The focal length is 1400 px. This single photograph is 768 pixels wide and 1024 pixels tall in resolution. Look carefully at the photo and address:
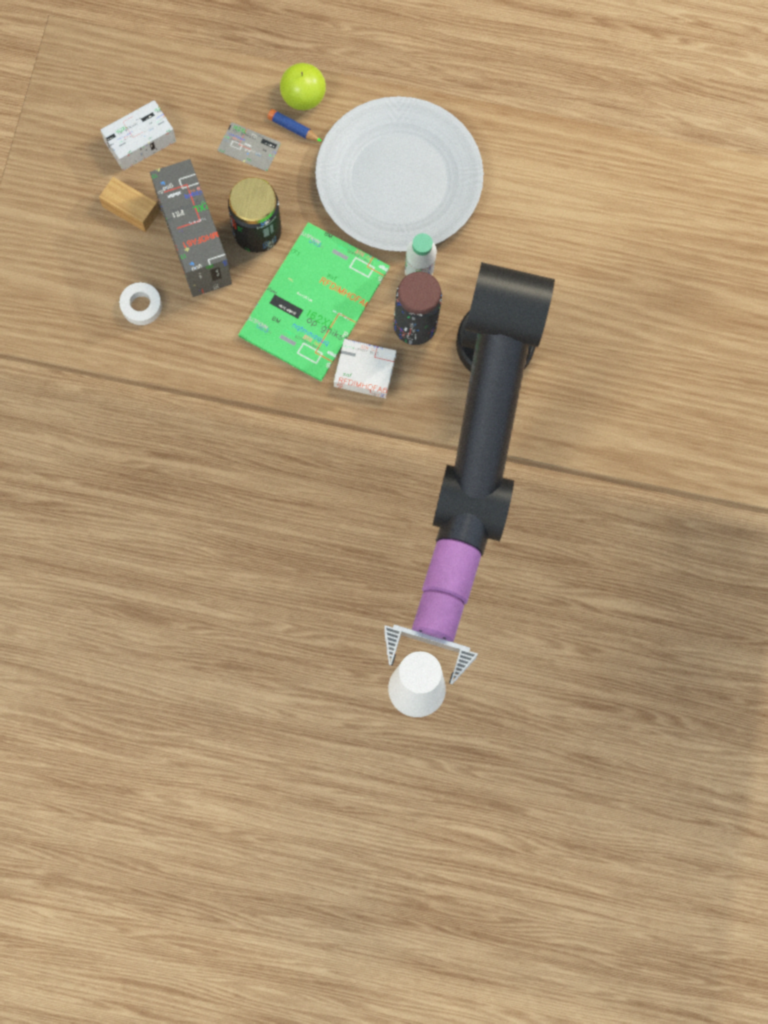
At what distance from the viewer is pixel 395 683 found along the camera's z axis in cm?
189.8

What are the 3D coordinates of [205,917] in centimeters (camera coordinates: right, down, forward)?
(-33.1, 75.3, 260.7)

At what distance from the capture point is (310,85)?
2156mm

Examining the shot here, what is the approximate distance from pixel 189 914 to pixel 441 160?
56.43 inches

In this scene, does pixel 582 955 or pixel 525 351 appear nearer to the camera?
pixel 525 351

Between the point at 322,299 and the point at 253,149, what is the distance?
0.275 metres

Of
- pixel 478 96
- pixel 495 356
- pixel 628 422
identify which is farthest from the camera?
pixel 478 96

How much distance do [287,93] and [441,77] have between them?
0.924 meters

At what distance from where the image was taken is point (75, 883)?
261.5 centimetres

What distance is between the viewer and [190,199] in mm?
2070

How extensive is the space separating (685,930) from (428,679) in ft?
3.520

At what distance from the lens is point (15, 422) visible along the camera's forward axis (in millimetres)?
2809

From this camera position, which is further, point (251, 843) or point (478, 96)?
point (478, 96)

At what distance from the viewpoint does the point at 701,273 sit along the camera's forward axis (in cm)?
217.0

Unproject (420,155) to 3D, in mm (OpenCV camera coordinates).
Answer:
(57, -558, 2197)

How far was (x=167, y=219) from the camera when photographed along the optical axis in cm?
206.2

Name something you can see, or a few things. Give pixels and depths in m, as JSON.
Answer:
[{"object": "bottle", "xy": [420, 255], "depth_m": 2.067}, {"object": "plate", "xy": [399, 172], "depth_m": 2.190}]

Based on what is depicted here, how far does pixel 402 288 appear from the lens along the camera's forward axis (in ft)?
6.568
